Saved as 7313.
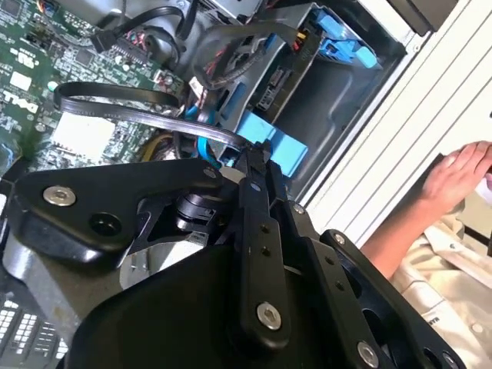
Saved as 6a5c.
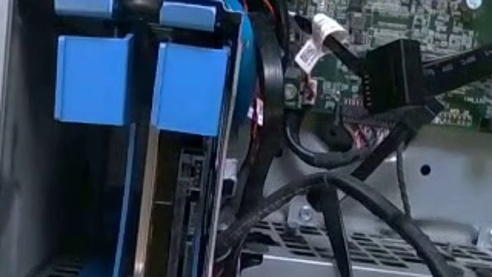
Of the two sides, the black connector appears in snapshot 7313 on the left.
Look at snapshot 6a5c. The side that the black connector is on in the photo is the right.
